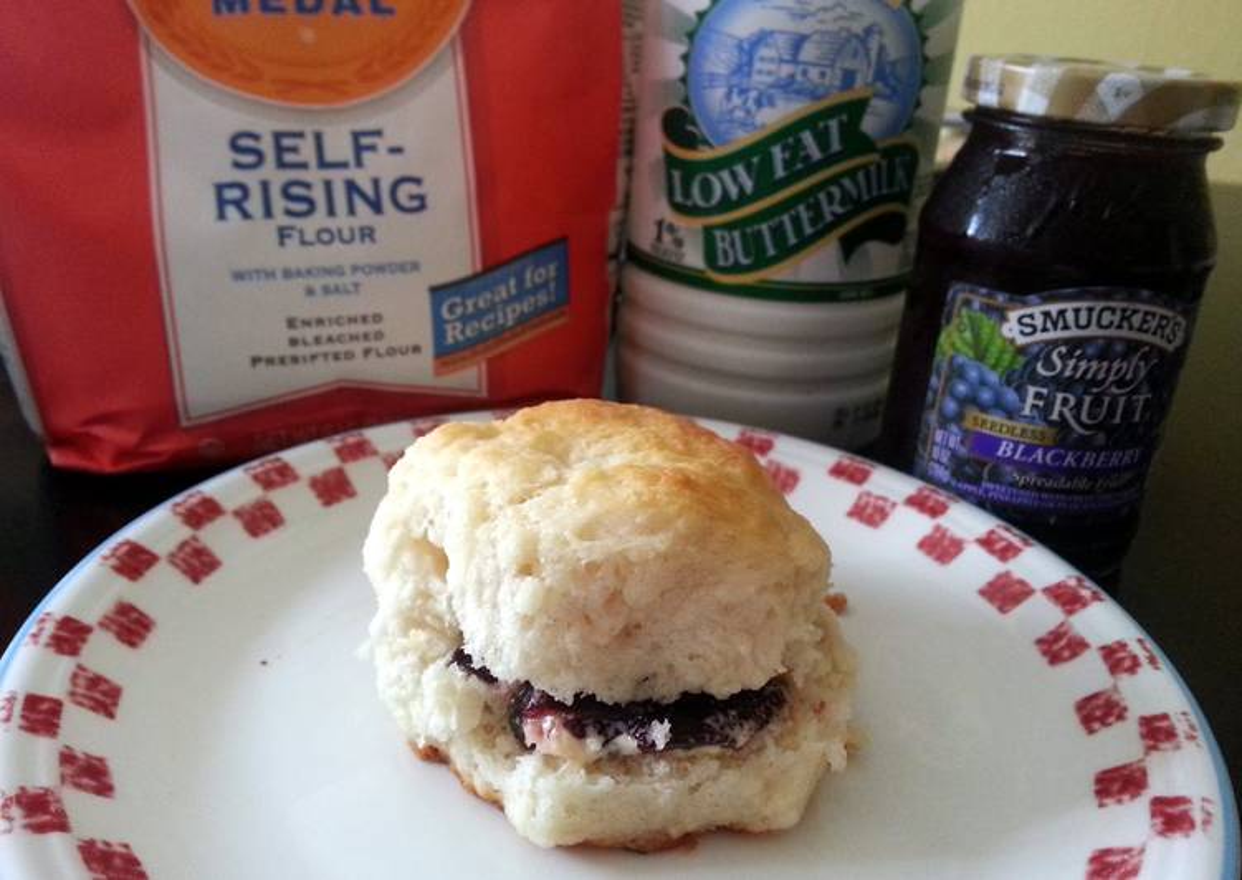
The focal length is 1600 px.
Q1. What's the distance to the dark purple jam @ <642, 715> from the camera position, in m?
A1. 0.233 m.

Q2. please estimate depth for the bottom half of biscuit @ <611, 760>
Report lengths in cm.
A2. It's 23.3 cm away.

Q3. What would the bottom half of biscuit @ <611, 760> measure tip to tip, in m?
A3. About 0.066 m.

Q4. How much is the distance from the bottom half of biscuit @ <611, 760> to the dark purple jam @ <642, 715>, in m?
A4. Approximately 0.008 m.

